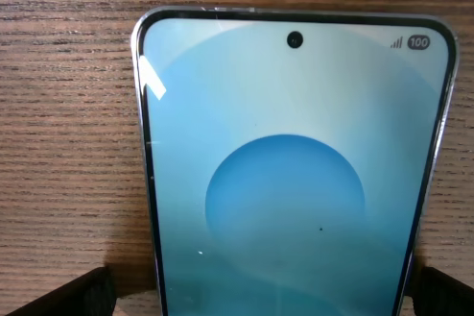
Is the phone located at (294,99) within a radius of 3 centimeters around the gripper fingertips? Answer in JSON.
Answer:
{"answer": false}
